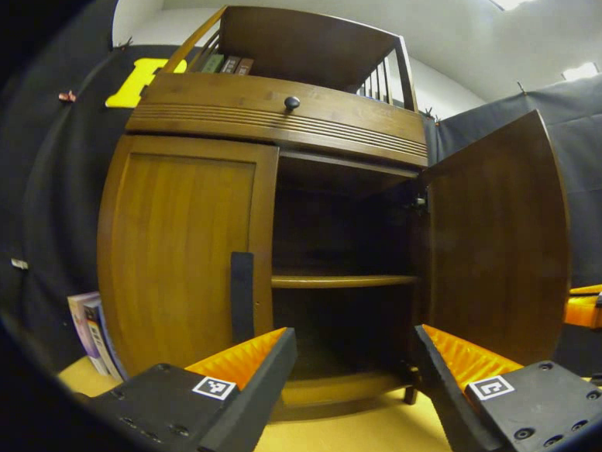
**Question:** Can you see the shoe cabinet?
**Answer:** yes

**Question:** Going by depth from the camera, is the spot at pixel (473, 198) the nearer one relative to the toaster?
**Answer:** not in the image

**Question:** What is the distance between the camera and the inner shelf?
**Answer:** 0.393 m

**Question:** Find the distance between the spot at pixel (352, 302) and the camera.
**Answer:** 0.740 m

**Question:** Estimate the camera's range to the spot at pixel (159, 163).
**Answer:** 0.334 m

